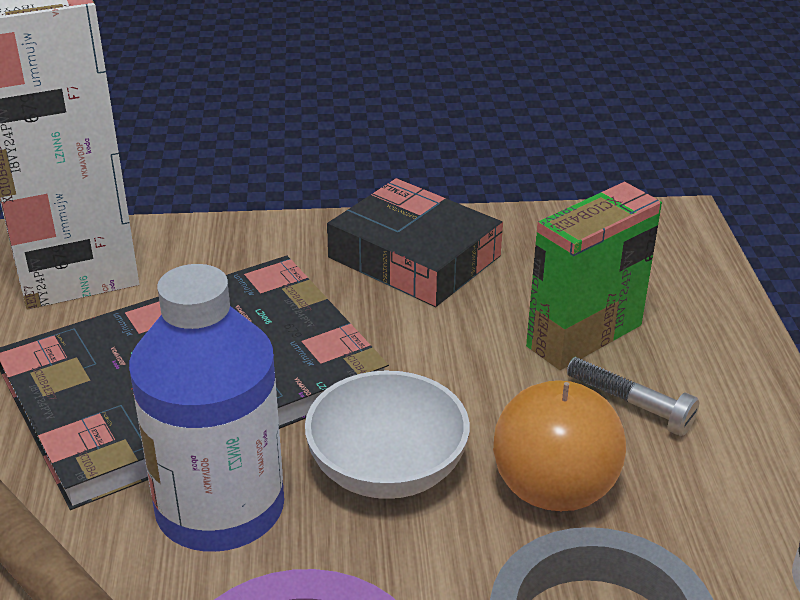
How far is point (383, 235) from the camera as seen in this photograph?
0.722 meters

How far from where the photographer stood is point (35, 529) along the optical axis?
1.737 ft

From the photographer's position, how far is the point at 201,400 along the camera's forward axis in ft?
1.624

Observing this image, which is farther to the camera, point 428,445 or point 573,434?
point 428,445

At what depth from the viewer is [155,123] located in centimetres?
268.4

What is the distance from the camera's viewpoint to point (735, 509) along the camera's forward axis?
575 mm

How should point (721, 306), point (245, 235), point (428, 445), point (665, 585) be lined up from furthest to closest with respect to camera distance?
1. point (245, 235)
2. point (721, 306)
3. point (428, 445)
4. point (665, 585)

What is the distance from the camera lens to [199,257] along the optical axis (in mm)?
751

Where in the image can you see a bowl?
(387,433)

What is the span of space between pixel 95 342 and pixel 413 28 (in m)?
2.604

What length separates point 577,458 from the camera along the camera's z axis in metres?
0.536

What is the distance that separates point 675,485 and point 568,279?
0.401ft

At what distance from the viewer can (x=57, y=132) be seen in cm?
64.6

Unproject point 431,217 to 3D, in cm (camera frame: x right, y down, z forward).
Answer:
(2.0, -5.3, 73.9)

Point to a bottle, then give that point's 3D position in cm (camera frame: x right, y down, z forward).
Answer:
(208, 415), at (-8.3, 5.0, 49.9)

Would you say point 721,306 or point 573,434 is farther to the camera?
point 721,306

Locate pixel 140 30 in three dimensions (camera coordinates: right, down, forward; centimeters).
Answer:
(-70.3, -73.0, 311.1)

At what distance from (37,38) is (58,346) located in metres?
0.170
